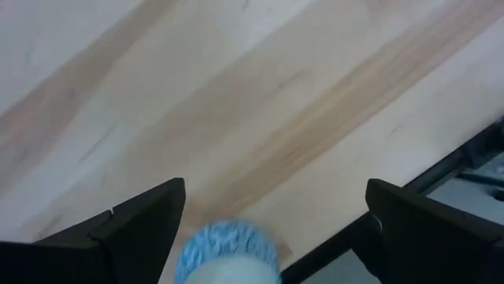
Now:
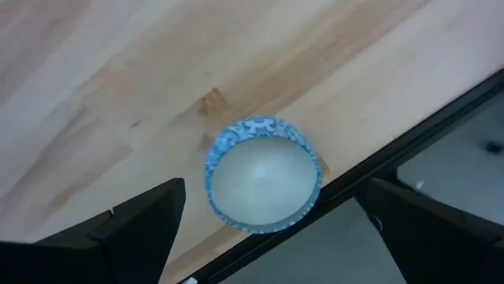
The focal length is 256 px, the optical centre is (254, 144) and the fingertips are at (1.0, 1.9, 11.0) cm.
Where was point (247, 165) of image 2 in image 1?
[212, 280]
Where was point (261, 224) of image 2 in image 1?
out of view
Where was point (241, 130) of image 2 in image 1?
[206, 247]
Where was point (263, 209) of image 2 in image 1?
out of view
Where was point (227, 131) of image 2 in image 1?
[194, 242]
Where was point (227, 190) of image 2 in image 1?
out of view
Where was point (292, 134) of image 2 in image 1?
[254, 245]
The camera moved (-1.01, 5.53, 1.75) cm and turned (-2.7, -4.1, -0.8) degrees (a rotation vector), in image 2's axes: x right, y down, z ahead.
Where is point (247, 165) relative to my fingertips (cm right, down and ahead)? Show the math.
Match in image 1: (212, 280)
Lens distortion: small
Without the rotation = (212, 280) rotated by (2.7, 4.1, 0.8) degrees = (230, 263)
Disparity in y = 263 - 165 = 98 px
Pixels from centre = 263 - 144 = 119 px
Depth = (focal length × move down - pixels from centre × move ahead) / disparity = (256 × 5.53 - 119 × 1.75) / 98 = (1415.68 - 208.25) / 98 = 1207.43 / 98 = 12.3 cm
Right of the camera = (x - centre x) × depth / focal length = (247 - 254) × 12.3 / 256 = -0.3 cm
Down from the camera = (y - centre y) × depth / focal length = (165 - 144) × 12.3 / 256 = 1.0 cm
Offset = (right, down, depth) - fingertips = (-0.3, 1.0, 12.3) - (1.0, 1.9, 11.0) = (-1.3, -0.9, 1.3) cm
Between the fingers? no
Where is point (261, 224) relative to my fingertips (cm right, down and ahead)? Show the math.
Match in image 1: out of view, so can't triangulate
Depth by eye ≈ 14.1 cm
Right of the camera = (x - centre x) × depth / focal length = (261 - 254) × 14.1 / 256 = 0.4 cm
Down from the camera = (y - centre y) × depth / focal length = (224 - 144) × 14.1 / 256 = 4.4 cm
Offset = (right, down, depth) - fingertips = (0.4, 4.4, 14.1) - (1.0, 1.9, 11.0) = (-0.6, 2.5, 3.1) cm
Between the fingers? no
